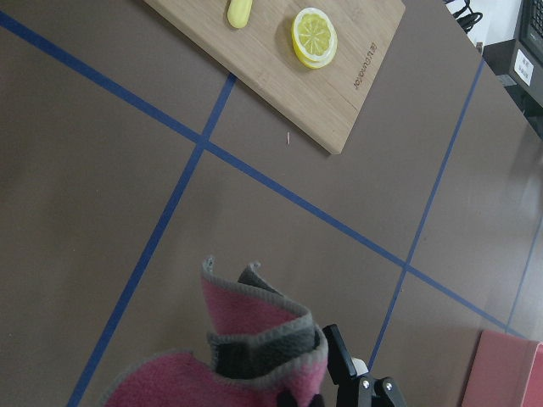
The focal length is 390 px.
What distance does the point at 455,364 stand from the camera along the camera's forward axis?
732 mm

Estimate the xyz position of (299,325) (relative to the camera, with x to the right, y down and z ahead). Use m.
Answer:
(0.011, 0.046, 0.153)

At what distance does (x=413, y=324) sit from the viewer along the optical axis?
64.8cm

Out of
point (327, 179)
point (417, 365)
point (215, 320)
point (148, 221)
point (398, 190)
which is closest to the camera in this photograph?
point (215, 320)

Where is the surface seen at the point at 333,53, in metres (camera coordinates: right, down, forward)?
(0.071, -0.178, 0.462)

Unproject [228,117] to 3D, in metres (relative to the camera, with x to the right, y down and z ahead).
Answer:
(-0.047, -0.096, 0.429)

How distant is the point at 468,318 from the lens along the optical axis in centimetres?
74.4

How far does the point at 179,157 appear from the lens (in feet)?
1.319

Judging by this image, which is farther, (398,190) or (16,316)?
(398,190)

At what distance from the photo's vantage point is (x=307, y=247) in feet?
1.664

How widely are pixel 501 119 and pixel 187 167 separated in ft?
2.075

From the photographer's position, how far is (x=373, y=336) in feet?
1.952

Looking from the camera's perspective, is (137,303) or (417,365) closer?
(137,303)

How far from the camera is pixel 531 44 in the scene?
926 millimetres

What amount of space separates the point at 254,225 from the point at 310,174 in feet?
0.339

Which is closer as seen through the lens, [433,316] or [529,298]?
[433,316]

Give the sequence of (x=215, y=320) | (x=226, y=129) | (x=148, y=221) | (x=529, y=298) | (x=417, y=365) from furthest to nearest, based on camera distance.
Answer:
(x=529, y=298), (x=417, y=365), (x=226, y=129), (x=148, y=221), (x=215, y=320)

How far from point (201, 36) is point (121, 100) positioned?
10.0cm

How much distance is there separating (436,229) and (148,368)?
22.72 inches

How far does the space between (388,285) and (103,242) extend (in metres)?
0.418

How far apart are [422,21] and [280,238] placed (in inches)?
15.84

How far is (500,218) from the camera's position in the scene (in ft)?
2.546

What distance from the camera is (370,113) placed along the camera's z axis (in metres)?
0.550
